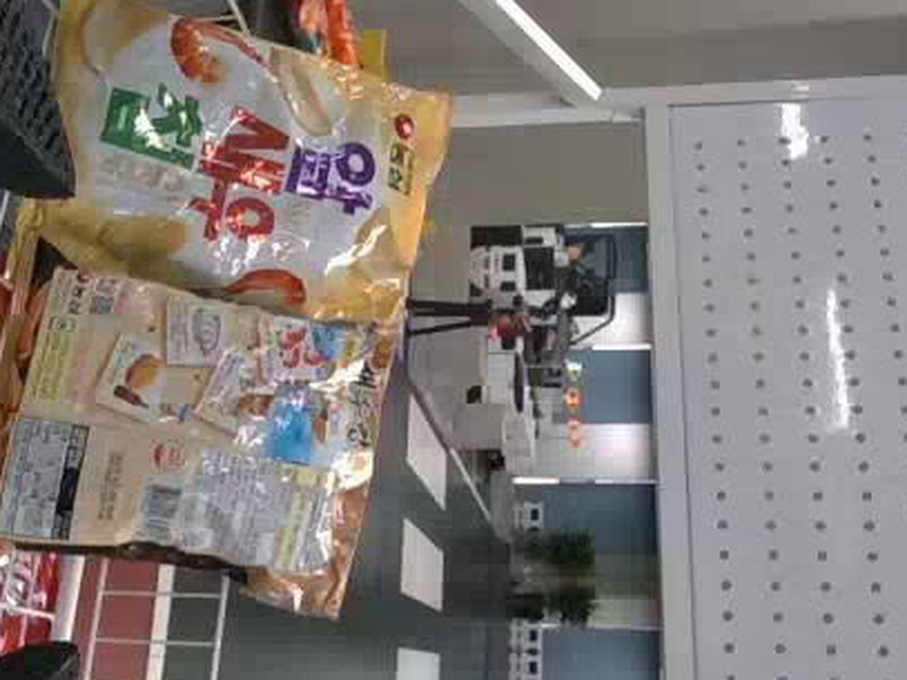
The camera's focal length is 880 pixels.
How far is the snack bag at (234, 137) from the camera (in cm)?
52.5
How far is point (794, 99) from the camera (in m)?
0.543
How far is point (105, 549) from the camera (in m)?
0.453
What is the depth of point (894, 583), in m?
0.448
